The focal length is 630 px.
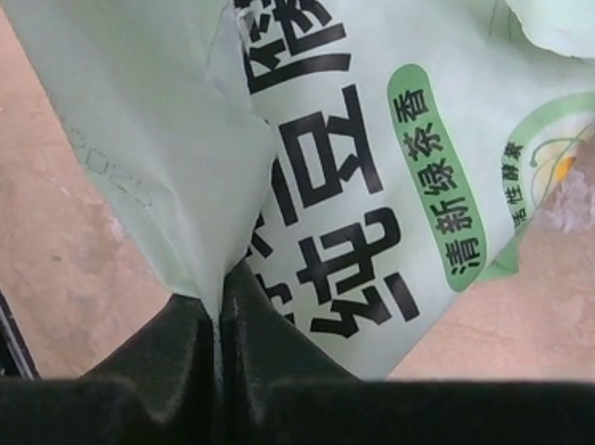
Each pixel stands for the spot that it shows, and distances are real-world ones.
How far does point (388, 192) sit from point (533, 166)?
0.032 m

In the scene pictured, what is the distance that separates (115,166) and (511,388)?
9.2 centimetres

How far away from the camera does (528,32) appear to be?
136mm

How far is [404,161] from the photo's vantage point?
14.2 centimetres

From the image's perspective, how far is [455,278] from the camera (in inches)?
5.63

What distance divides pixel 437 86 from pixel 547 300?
0.555 feet

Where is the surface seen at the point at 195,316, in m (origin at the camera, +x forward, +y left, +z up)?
(0.103, 0.017, -0.016)

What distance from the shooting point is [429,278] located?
143 millimetres

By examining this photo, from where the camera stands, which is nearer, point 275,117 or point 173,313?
point 173,313

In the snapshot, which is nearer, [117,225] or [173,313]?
[173,313]

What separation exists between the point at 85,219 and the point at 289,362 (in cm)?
25.1

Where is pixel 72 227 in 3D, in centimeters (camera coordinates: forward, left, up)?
(31.5, 11.6, -0.3)

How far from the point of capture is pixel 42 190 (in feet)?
1.027

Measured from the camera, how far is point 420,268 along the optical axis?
14.3 centimetres

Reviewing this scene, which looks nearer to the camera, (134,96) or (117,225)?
(134,96)

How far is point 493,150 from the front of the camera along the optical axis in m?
0.142

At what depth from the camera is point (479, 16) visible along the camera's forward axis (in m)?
0.140
